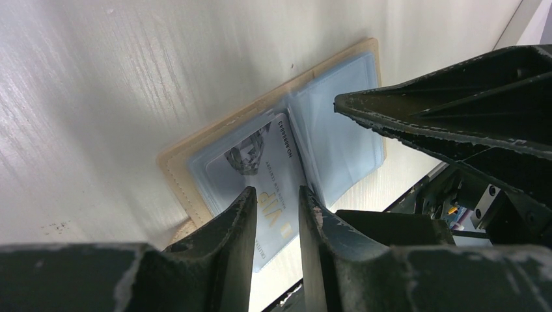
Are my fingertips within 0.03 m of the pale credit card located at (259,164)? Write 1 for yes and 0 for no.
1
